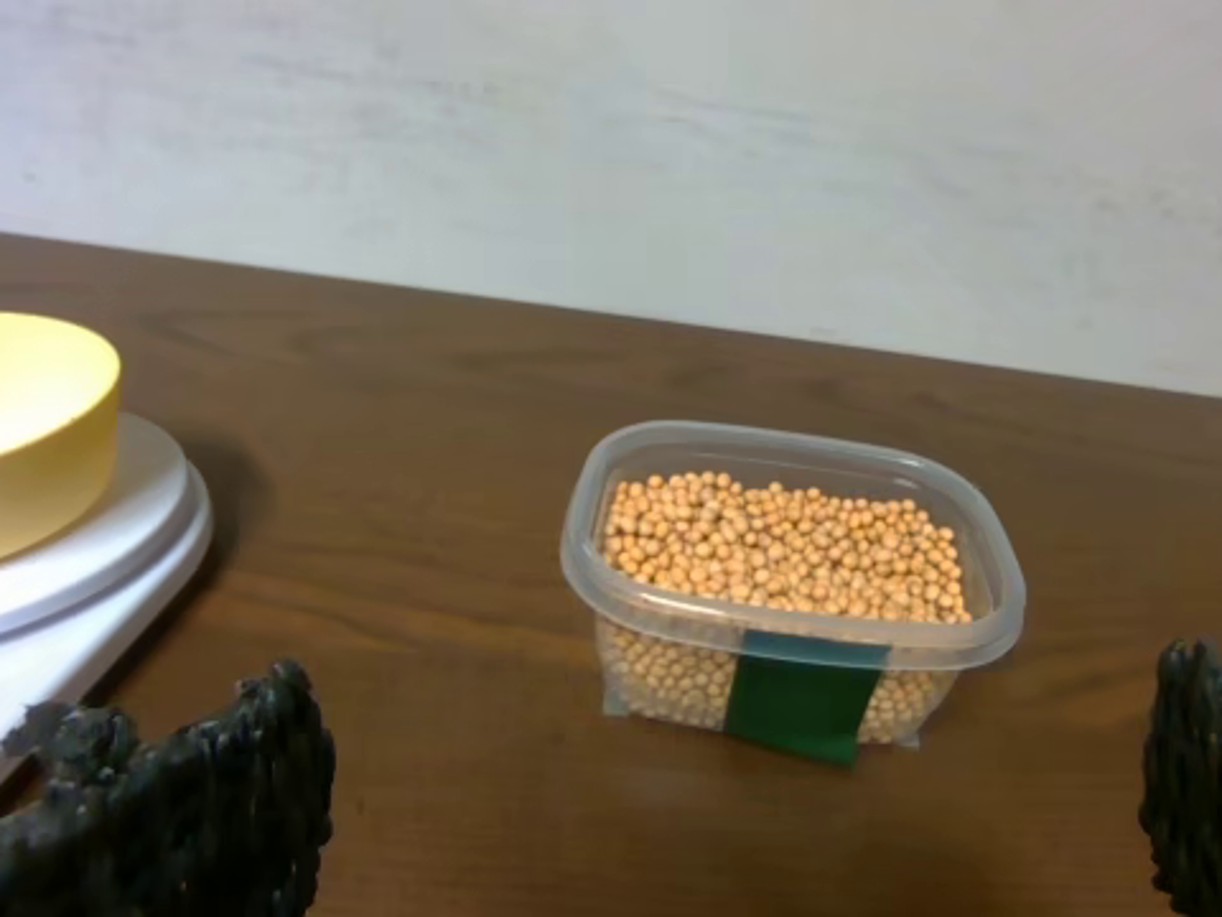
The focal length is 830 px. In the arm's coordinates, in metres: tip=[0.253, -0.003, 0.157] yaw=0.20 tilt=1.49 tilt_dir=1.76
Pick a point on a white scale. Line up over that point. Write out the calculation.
White scale: pixel (29, 622)
Where the gripper would land: below the image
Error right in the image ≈ -0.212 m
Error up in the image ≈ 0.139 m
Image right, in the arm's axes = (cos(yaw), sin(yaw)) = (cos(0.20), sin(0.20)) = (0.980, 0.199)
Image up, in the arm's axes = (-sin(yaw), cos(yaw)) = (-0.199, 0.980)
Move = error right × image right + error up × image up = -0.212 × (0.980, 0.199) + 0.139 × (-0.199, 0.980) = (-0.235, 0.094) m
Target = tip + move = (0.253, -0.003) + (-0.235, 0.094) = (0.018, 0.091) m
Length of the move = √((-0.235)² + 0.094²) = 0.253 m
Lined up already (within 0.02 m)? 0.253 ≥ 0.02, so no
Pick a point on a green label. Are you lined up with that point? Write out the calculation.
Green label: pixel (798, 701)
Where the gripper would land: below the image
Error right in the image ≈ 0.041 m
Error up in the image ≈ 0.138 m
Image right, in the arm's axes = (cos(yaw), sin(yaw)) = (cos(0.20), sin(0.20)) = (0.980, 0.199)
Image up, in the arm's axes = (-sin(yaw), cos(yaw)) = (-0.199, 0.980)
Move = error right × image right + error up × image up = 0.041 × (0.980, 0.199) + 0.138 × (-0.199, 0.980) = (0.013, 0.143) m
Target = tip + move = (0.253, -0.003) + (0.013, 0.143) = (0.266, 0.140) m
Length of the move = √(0.013² + 0.143²) = 0.144 m
Lined up (within 0.02 m)? 0.144 ≥ 0.02, so no
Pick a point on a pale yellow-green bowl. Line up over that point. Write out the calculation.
Pale yellow-green bowl: pixel (19, 373)
Where the gripper would land: below the image
Error right in the image ≈ -0.262 m
Error up in the image ≈ 0.222 m
Image right, in the arm's axes = (cos(yaw), sin(yaw)) = (cos(0.20), sin(0.20)) = (0.980, 0.199)
Image up, in the arm's axes = (-sin(yaw), cos(yaw)) = (-0.199, 0.980)
Move = error right × image right + error up × image up = -0.262 × (0.980, 0.199) + 0.222 × (-0.199, 0.980) = (-0.301, 0.165) m
Target = tip + move = (0.253, -0.003) + (-0.301, 0.165) = (-0.048, 0.162) m
Length of the move = √((-0.301)² + 0.165²) = 0.343 m
Lined up already (within 0.02 m)? 0.343 ≥ 0.02, so no
